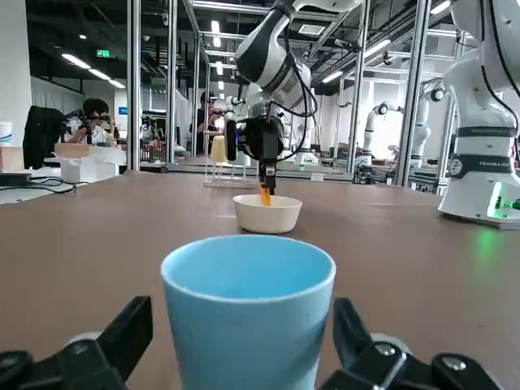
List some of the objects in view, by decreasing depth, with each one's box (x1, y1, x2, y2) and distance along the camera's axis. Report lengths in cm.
cardboard box: [0, 146, 24, 172], 117.6 cm
yellow spatula: [260, 184, 271, 206], 56.1 cm
white bowl: [233, 194, 302, 234], 49.7 cm

